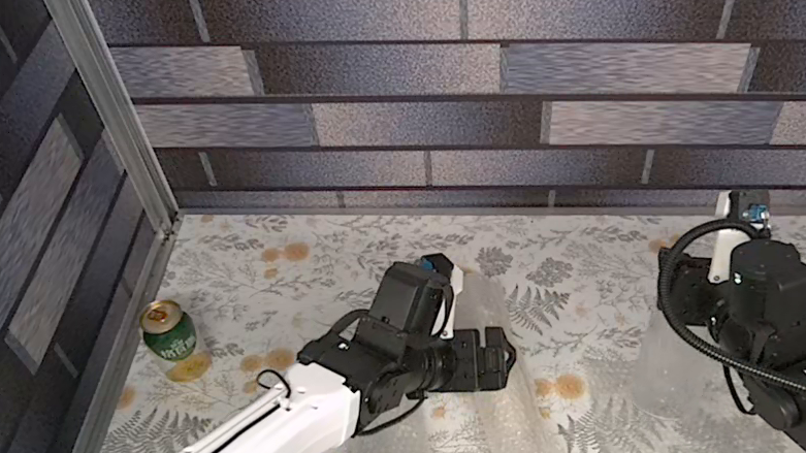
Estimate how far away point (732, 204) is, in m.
0.722
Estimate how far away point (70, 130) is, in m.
1.009
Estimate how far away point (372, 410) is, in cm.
63.8
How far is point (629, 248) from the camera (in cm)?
119.1
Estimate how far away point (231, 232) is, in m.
1.215
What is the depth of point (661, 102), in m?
1.124
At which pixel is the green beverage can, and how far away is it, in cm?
(170, 332), 95.4 cm
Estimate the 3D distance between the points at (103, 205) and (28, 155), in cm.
18.9
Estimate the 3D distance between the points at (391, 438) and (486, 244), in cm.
40.4
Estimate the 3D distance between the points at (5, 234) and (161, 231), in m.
0.404
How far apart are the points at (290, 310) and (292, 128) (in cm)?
28.1
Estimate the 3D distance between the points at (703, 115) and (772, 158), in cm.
15.5
